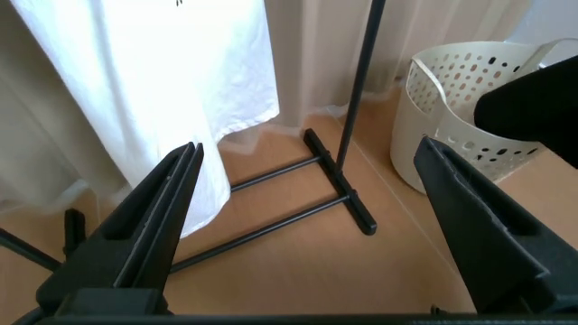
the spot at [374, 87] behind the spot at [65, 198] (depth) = 26.6 centimeters
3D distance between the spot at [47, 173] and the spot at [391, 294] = 94.7 centimeters
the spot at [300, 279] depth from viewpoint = 75.6 centimeters
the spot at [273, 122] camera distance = 103.9 centimeters
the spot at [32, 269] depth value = 77.2 centimeters
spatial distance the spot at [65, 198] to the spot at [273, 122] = 67.4 centimeters
